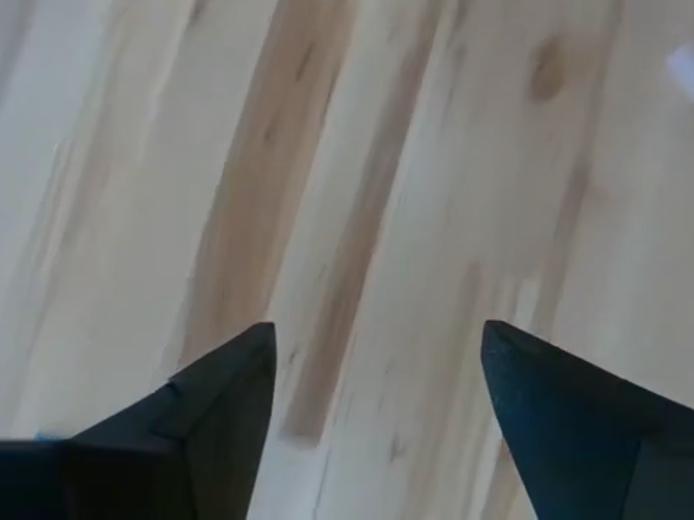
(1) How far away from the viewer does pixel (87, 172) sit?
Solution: 246 millimeters
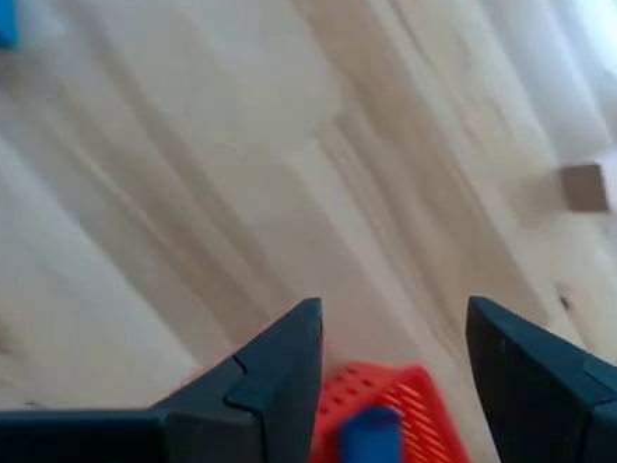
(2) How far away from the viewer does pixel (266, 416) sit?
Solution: 63 millimeters
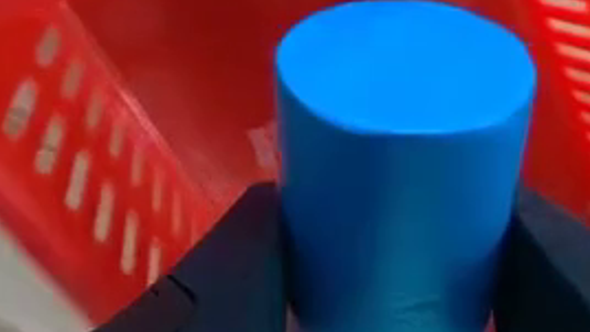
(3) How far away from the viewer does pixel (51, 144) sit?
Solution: 104 millimeters
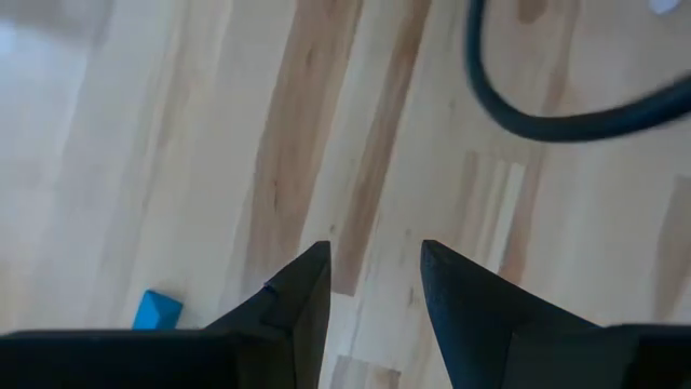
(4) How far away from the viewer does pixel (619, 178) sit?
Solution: 229 millimeters
